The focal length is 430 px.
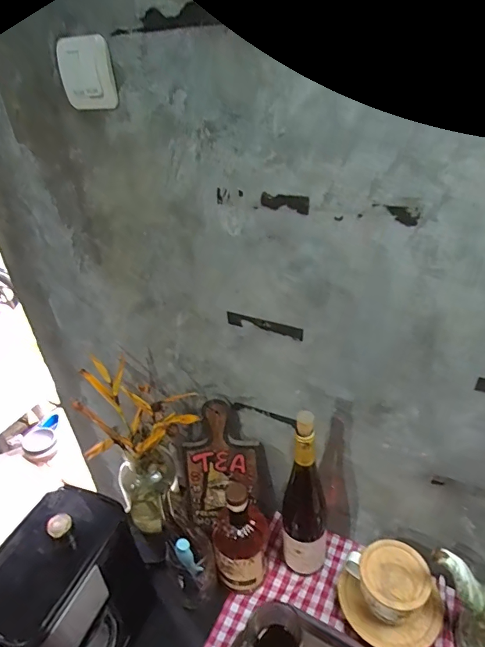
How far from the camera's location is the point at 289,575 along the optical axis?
74.1 cm

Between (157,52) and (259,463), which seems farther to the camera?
(259,463)

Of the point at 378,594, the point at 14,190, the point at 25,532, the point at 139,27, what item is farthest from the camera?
the point at 14,190

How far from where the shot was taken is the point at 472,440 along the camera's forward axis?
56.2cm

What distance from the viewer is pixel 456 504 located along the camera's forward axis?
63.2cm

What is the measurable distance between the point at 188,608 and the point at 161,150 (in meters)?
0.703

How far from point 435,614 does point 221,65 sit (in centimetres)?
80.5

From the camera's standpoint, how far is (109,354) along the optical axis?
31.37 inches

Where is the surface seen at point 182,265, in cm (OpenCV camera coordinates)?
(-9.0, -8.7, 64.0)

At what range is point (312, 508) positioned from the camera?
26.20 inches

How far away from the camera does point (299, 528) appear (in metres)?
0.696

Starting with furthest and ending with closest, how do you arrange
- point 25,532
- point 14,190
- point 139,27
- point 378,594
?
point 14,190, point 378,594, point 25,532, point 139,27

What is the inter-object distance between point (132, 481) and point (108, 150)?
555mm

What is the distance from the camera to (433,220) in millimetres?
442

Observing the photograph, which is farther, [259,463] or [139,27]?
[259,463]

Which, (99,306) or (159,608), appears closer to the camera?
(159,608)

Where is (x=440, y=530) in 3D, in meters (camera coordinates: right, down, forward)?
(0.313, 0.326, 0.674)

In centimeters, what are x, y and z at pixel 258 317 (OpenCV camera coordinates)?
(2.3, -0.8, 61.2)

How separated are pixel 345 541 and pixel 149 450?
1.289 ft

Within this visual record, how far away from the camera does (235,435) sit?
758 mm

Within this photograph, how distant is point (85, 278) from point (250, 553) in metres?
0.526

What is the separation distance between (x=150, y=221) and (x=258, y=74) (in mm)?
252

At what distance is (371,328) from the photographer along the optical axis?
54.4cm
